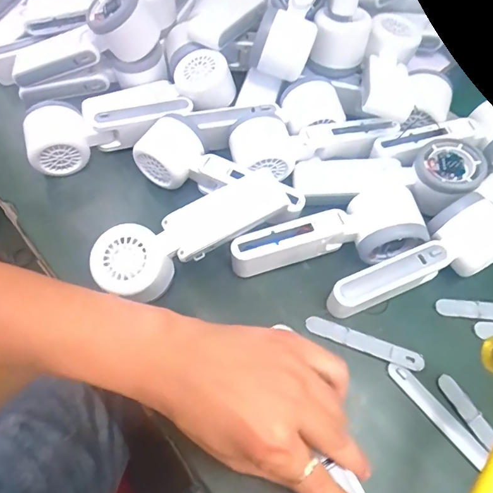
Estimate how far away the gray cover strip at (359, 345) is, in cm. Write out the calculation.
Opposite edges: (305, 321), (424, 365)
Actual size ≈ 10.4 cm
Size in the image = √((424 − 305)² + (365 − 321)²) = 127 px
Focal length ≈ 420 px
Distance = focal length × actual size ÷ size in the image = 420 × 10.4 ÷ 127 = 34.4 cm
